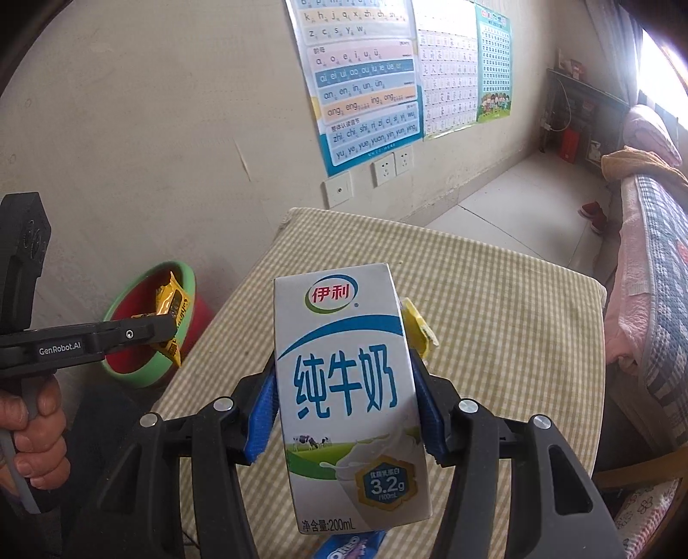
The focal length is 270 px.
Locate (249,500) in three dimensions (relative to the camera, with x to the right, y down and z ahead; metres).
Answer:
(-0.099, 0.221, 0.197)

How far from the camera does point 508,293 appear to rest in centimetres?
30.0

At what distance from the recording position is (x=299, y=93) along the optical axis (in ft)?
1.51

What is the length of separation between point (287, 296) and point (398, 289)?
24.4 cm

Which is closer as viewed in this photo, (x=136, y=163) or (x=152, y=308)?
(x=136, y=163)

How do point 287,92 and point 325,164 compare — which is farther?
point 325,164

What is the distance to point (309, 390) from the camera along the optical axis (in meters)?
0.09

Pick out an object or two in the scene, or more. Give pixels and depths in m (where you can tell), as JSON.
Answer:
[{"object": "blue Oreo wrapper", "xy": [348, 548]}, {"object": "table", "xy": [508, 327], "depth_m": 0.272}, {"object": "bin", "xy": [129, 366], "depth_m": 0.377}]

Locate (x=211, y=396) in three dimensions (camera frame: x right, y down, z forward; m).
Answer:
(-0.164, 0.132, 0.277)

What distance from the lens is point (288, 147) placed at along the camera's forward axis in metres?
0.54

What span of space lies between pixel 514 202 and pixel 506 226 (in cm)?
23.3

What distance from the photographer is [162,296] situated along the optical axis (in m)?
0.16

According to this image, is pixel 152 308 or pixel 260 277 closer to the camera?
pixel 260 277

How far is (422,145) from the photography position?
0.79m

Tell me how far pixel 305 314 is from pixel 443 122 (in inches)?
38.37

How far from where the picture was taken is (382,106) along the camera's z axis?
0.60 meters

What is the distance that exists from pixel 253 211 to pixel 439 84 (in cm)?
73.5

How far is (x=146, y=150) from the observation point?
34.4cm
